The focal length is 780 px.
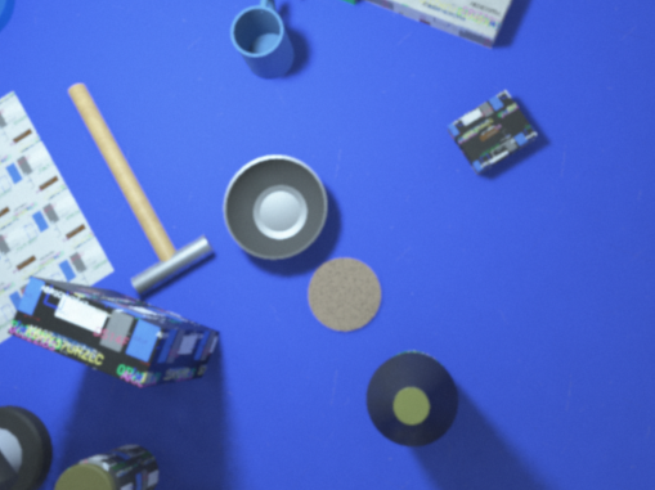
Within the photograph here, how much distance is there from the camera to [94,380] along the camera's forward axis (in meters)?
1.026

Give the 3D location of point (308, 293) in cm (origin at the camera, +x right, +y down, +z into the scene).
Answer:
(-2.5, 6.2, 100.4)

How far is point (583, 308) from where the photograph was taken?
0.967m

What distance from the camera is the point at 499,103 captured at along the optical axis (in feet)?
3.222

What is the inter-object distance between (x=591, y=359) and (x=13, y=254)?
0.764 metres

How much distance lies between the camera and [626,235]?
97.2 cm

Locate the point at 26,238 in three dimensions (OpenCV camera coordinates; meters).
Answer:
(-0.407, -0.009, 1.060)

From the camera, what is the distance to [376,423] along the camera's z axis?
744mm

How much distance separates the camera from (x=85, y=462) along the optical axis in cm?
87.6

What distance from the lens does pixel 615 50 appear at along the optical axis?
1.001 metres

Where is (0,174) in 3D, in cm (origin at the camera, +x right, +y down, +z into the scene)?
(-44.9, -9.7, 107.6)

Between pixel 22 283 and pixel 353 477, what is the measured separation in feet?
1.660

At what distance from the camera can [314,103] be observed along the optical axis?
1038 millimetres

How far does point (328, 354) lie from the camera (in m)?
0.996
